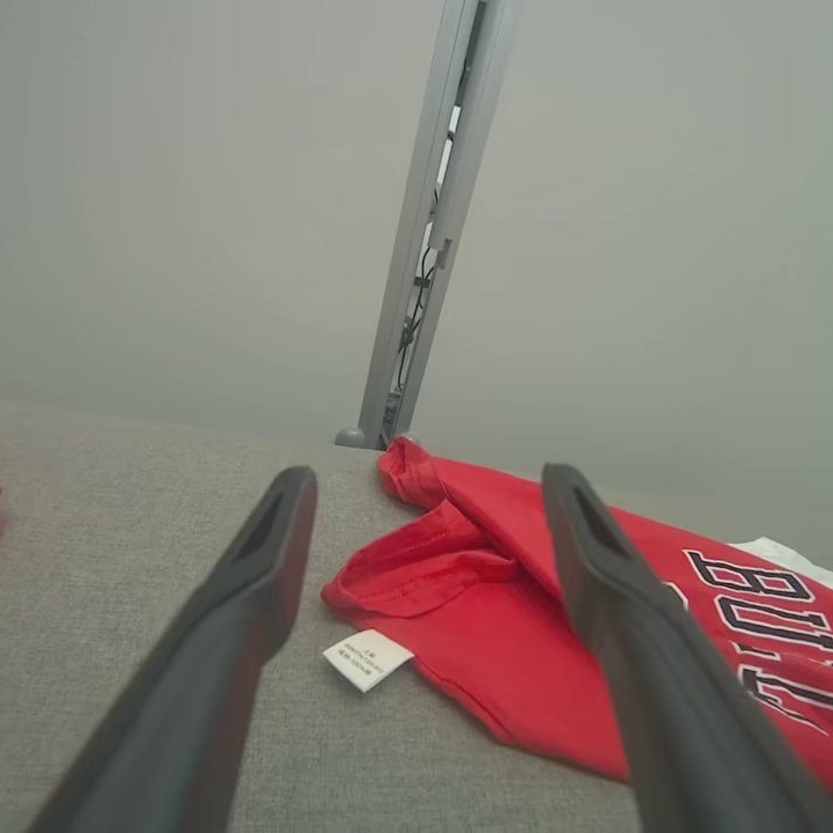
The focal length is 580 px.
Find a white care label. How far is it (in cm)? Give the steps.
Location: (363, 655)
Edge pixels: (342, 673), (387, 638)
Apparent span = √((387 − 342)² + (673 − 638)²) = 57 px
True span ≈ 2.5 cm
Distance from the camera = focal length × true span / apparent span = 580 × 2.5 / 57 = 25.4 cm
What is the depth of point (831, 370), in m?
0.818
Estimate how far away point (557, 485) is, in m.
0.099
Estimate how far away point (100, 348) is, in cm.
65.5
